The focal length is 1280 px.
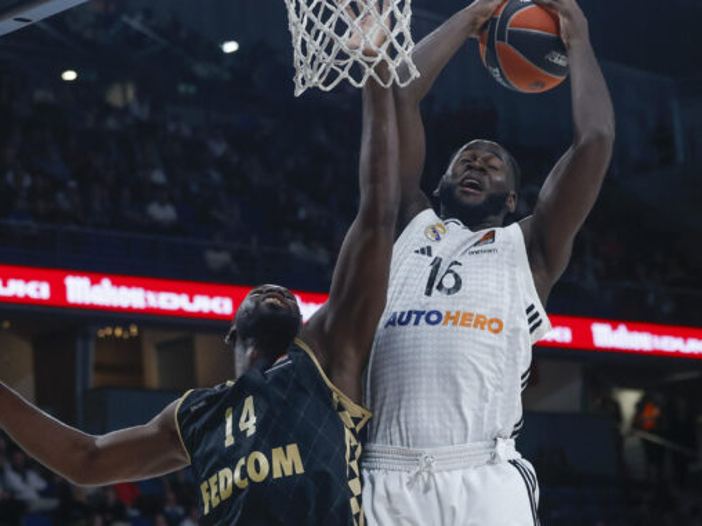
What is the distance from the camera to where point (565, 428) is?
1648 cm

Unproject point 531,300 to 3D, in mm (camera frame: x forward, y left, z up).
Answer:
(3411, -480, -99)

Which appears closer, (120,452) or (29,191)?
(120,452)

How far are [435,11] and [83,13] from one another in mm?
5033

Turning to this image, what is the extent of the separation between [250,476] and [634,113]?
64.4ft

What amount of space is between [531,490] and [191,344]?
12.5 meters

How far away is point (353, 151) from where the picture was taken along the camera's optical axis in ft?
56.4

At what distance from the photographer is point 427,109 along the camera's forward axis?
18203 mm

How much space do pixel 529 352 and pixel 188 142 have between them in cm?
1250

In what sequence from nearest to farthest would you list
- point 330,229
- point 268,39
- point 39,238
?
point 39,238, point 330,229, point 268,39

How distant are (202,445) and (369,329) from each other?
57cm

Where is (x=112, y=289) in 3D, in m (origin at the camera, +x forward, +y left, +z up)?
(12.00, 2.25, -0.25)

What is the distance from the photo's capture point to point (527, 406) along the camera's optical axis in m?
17.9

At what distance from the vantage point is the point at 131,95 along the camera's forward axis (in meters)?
16.2

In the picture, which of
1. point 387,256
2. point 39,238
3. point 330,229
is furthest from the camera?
point 330,229

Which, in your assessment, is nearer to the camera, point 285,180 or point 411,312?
point 411,312

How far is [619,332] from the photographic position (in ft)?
48.7

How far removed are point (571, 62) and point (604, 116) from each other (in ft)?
0.64

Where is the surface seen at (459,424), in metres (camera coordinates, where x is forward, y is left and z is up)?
(3.27, -0.28, -0.41)

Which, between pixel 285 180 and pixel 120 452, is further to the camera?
pixel 285 180

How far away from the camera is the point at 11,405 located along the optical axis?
351cm

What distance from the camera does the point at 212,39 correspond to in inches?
701

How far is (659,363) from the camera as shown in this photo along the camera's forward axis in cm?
1529
